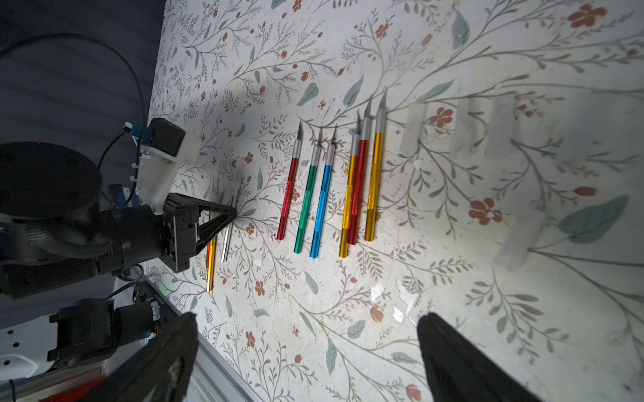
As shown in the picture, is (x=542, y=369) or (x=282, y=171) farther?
(x=282, y=171)

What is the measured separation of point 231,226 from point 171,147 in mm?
135

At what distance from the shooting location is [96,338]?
14.20 inches

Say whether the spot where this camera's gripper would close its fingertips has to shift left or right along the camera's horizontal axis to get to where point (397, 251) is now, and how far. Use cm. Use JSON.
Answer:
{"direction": "right", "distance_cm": 7.3}

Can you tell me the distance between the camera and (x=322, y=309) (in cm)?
23.2

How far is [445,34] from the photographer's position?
18.7 cm

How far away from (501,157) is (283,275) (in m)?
0.23

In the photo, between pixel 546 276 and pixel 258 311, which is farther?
pixel 258 311

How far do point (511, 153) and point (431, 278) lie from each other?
0.10m

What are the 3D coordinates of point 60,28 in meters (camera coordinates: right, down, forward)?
(-0.559, -0.350, 0.501)

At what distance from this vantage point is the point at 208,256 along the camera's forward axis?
1.177 ft

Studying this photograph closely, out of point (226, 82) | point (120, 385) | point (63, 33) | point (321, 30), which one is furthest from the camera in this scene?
point (63, 33)

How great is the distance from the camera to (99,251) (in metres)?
0.18

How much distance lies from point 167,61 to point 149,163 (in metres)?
0.47

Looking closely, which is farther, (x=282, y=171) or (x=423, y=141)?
(x=282, y=171)

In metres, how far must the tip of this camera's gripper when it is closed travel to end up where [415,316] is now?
0.12

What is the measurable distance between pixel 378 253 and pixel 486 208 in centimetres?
8.7

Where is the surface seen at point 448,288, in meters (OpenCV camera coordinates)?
(0.103, 0.064, 0.170)

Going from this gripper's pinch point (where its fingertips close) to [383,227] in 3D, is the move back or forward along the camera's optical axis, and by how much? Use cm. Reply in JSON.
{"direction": "forward", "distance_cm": 10.8}

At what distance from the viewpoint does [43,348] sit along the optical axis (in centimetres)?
31.5

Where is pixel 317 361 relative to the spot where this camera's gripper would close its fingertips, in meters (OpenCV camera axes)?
(0.006, 0.106, 0.135)

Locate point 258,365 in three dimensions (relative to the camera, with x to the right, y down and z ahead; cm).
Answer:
(-6.6, 19.4, 27.9)

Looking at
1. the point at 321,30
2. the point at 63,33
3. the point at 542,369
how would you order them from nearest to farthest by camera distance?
the point at 542,369, the point at 321,30, the point at 63,33

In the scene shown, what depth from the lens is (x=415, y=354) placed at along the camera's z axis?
7.05 inches

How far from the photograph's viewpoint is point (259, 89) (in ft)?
1.08

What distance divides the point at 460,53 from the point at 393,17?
0.08 metres

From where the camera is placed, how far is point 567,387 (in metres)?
0.13
